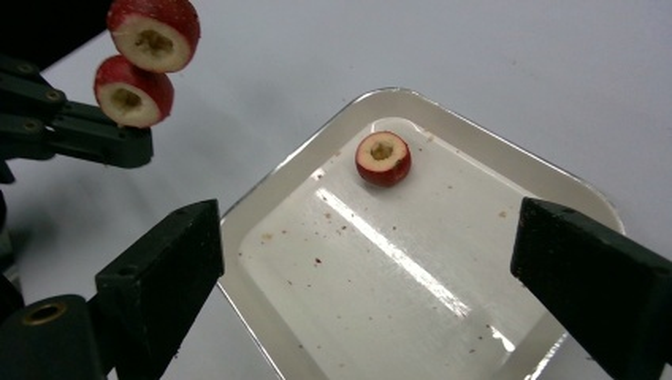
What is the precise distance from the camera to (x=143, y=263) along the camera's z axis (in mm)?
63

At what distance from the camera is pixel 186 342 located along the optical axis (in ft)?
0.583

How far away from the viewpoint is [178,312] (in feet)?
0.232

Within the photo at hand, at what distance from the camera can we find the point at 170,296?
2.68 inches

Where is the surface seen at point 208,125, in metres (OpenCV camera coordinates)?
(-0.096, -0.049, 0.261)

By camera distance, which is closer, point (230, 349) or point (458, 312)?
point (458, 312)

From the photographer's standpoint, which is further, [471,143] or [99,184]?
[99,184]

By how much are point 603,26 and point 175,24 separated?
244mm

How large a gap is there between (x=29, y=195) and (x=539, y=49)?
0.390 m

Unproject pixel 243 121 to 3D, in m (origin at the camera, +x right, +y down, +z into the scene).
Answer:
(-0.068, -0.050, 0.253)

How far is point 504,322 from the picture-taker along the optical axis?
0.143 metres

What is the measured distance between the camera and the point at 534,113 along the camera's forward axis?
193 millimetres

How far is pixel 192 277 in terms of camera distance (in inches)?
3.04

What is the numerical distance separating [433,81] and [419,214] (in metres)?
0.098

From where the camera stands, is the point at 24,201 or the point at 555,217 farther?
the point at 24,201

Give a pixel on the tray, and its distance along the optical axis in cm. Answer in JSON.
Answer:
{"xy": [381, 268], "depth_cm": 16.8}

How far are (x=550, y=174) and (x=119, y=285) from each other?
168 millimetres

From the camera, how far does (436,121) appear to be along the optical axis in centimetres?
19.4
